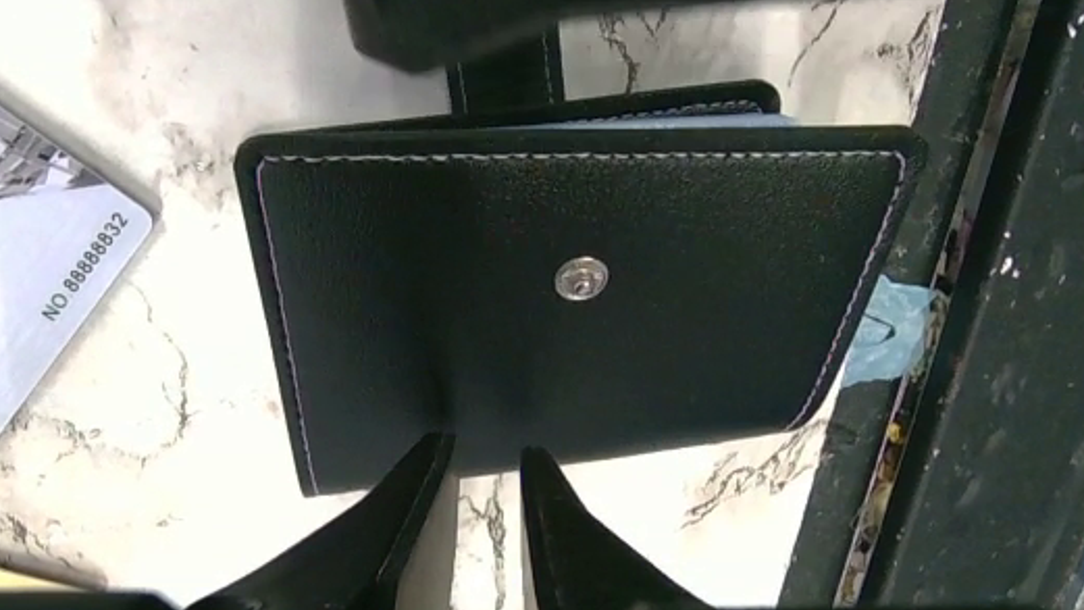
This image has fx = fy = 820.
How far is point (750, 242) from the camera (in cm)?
13.2
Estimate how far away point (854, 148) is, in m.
0.124
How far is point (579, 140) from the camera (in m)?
0.118
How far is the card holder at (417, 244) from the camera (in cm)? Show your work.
Real size ~ 10.4 cm
Edges: (268, 317), (891, 238)
Size in pixels = sqrt((891 - 268)**2 + (317 - 238)**2) = 628 px
Depth = focal length * real size / size in pixels = 820 * 10.4 / 628 = 13.6 cm
